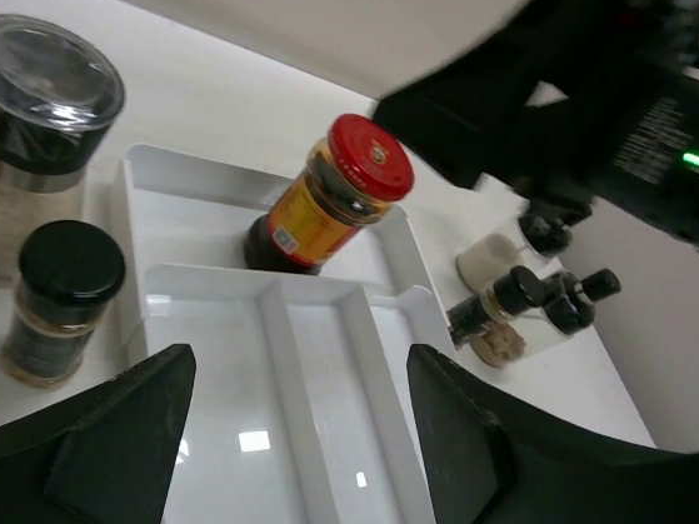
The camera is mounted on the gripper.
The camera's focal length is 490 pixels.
Which has more distance from the camera: the slim jar near (69, 262) or the red-capped jar near (358, 171)? Answer: the red-capped jar
Would you mind estimating how wide the slim jar near (69, 262) is? Answer: about 3.6 centimetres
